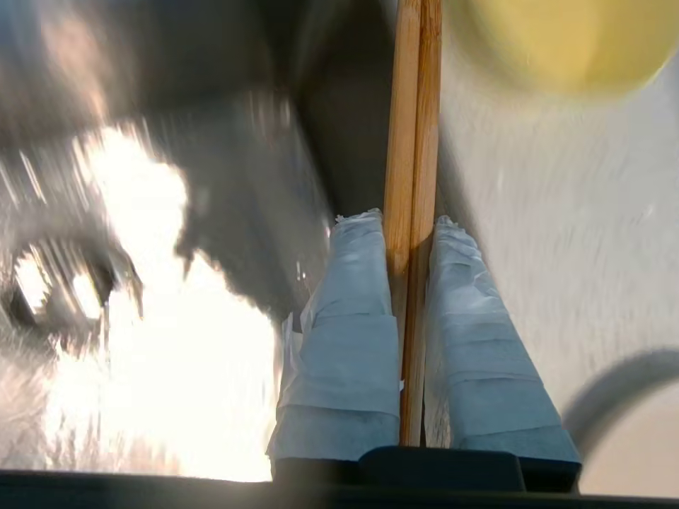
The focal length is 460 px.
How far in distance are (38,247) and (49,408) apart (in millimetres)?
134

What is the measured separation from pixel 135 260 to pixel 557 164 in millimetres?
343

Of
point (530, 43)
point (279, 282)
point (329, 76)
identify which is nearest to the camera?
point (530, 43)

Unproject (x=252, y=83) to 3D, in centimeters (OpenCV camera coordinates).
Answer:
(-7.2, -14.3, 38.2)

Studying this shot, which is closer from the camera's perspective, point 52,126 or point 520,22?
point 520,22

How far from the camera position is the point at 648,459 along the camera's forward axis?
264 millimetres

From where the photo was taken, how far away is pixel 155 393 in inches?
16.12

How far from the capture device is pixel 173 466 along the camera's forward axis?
411 mm

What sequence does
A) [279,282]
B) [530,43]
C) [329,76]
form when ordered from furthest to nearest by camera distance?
[279,282], [329,76], [530,43]

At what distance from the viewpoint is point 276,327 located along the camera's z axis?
0.437 metres

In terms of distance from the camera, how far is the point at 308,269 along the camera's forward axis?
44.4 cm

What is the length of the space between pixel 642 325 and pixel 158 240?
37.7 cm

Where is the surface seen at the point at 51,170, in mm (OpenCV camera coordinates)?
(-237, -69, 383)

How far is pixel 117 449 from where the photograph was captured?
40.0 centimetres

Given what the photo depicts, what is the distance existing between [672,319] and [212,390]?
36.6cm

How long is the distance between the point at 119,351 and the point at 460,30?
1.200 ft

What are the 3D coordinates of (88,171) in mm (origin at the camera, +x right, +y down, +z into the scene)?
(-212, -70, 391)

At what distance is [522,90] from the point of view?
0.239 m

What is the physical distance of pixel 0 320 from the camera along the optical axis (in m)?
0.377

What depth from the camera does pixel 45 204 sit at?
384 millimetres

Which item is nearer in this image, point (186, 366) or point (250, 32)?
point (250, 32)

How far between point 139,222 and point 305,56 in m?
0.203

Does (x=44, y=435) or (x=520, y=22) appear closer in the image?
(x=520, y=22)
